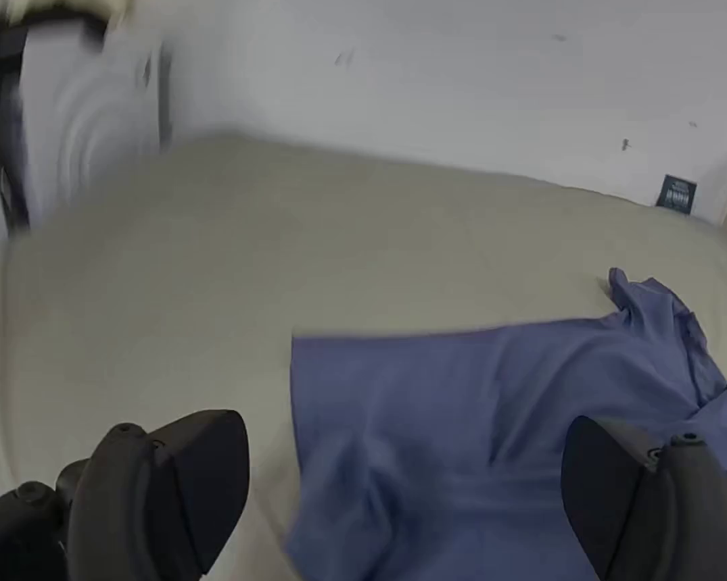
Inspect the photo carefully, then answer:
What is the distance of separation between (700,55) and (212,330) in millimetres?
1620

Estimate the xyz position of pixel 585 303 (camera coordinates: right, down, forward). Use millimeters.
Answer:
(341, 27, 527)

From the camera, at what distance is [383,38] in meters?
0.97

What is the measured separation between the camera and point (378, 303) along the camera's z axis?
1.629 feet

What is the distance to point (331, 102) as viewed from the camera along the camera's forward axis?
109.7 centimetres

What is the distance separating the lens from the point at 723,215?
1060mm

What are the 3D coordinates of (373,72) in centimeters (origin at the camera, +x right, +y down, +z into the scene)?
(1.7, -65.6, 103.4)

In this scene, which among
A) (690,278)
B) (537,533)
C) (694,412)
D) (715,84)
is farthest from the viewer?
(715,84)

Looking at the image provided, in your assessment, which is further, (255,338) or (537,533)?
(255,338)

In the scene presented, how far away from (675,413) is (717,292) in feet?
1.59

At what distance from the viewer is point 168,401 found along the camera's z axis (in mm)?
343

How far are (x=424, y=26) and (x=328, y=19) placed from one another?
29.2 cm

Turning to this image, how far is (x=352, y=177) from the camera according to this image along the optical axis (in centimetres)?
89.2

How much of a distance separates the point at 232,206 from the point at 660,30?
139.4cm

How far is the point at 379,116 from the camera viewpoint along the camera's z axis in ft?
3.63

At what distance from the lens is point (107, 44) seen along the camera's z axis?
2.298ft

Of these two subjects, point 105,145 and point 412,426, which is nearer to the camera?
point 412,426

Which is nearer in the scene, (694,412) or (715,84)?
(694,412)

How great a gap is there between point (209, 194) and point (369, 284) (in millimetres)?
418

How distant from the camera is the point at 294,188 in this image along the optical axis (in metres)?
0.80

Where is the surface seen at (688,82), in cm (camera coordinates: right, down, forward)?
(111.3, -70.5, 86.0)

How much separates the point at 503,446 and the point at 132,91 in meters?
1.19

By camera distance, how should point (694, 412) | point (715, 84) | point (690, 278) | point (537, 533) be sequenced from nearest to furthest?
point (537, 533) → point (694, 412) → point (690, 278) → point (715, 84)
